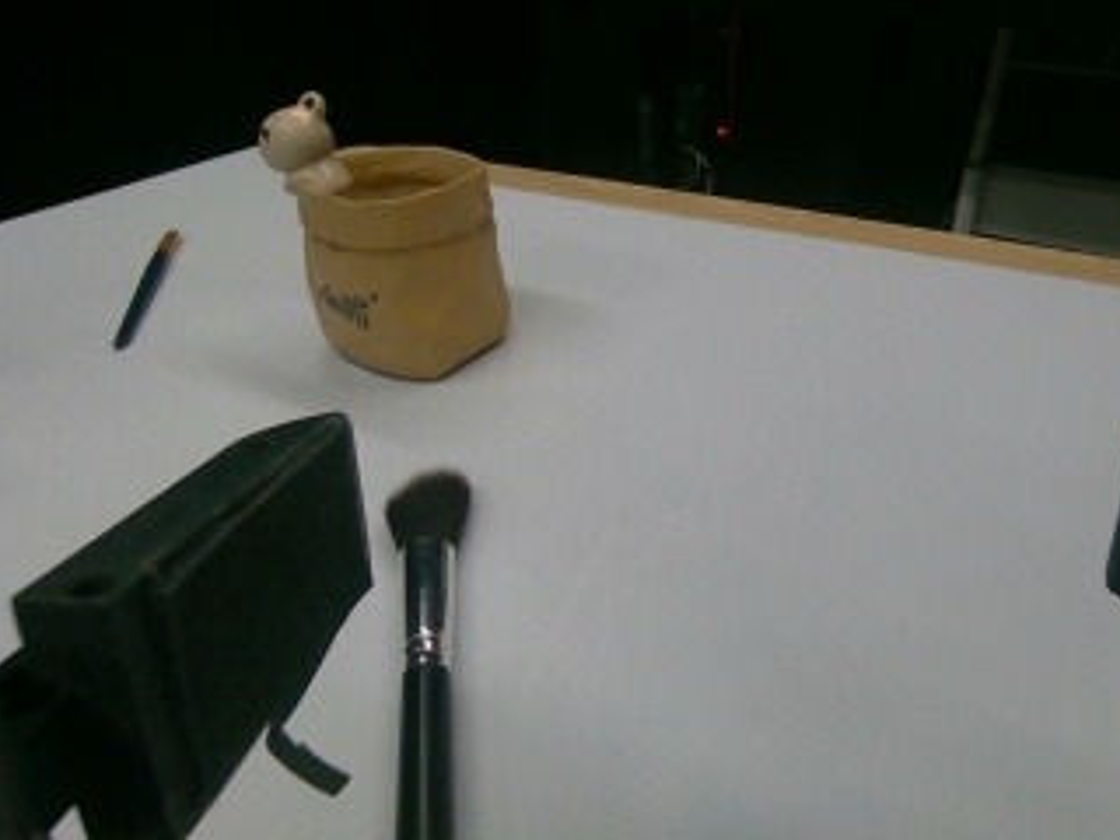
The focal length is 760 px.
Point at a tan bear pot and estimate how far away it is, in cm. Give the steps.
Location: (411, 299)
Edge pixels: (311, 276), (494, 246)
Size in pixels = √((494 − 311)² + (276 − 246)²) = 185 px
True size ≈ 7.4 cm
Depth = focal length × true size / size in pixels = 760 × 7.4 / 185 = 30.4 cm
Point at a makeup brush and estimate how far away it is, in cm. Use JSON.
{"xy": [432, 498], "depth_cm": 23.1}
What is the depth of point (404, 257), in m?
0.286
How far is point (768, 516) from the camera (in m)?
0.244
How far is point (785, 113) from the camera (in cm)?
173.1
